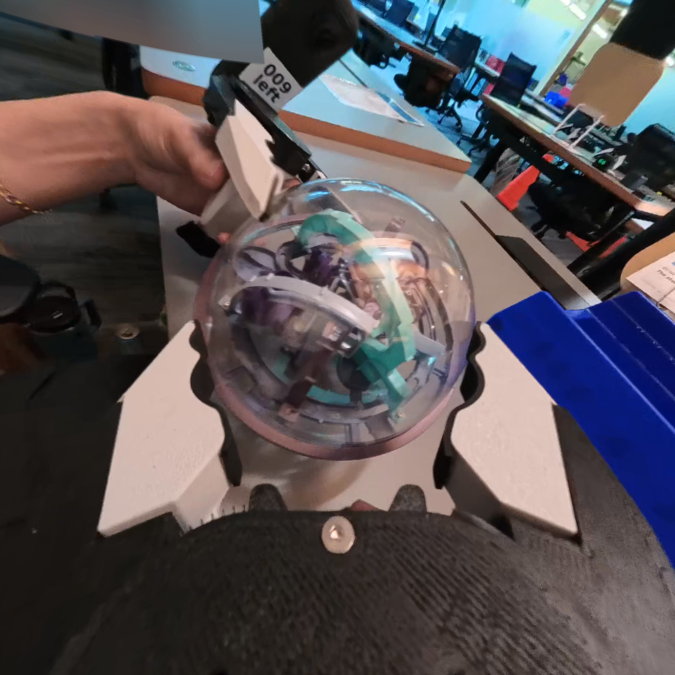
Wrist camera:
Looking at this photo, what's the depth of the spot at pixel [582, 169] (centimetres)? Just the number. 140.9
From the camera, how far is the spot at pixel [262, 179] (centimetres)? Just the number. 13.0
How far does the spot at pixel [249, 451] lie from the point of view of this shot (centimetres)? Just the number. 19.3
For my depth test, please say which of the spot at pixel [190, 516] and the spot at pixel [70, 235] is the farther object. spot at pixel [70, 235]
Q: distance between the spot at pixel [70, 235] and the spot at pixel [582, 169] (centimetres)? Just the number. 231.4
Estimate, in the real 3D scene, the distance from the spot at pixel [262, 179] to the spot at pixel [390, 500]. Measure in centimetres. Just the number. 21.8
Report the depth value at the spot at pixel [160, 565]. Measure in centimetres. Just the number. 4.6
Range to the spot at pixel [390, 500] (centimetres)? Just the number. 20.6
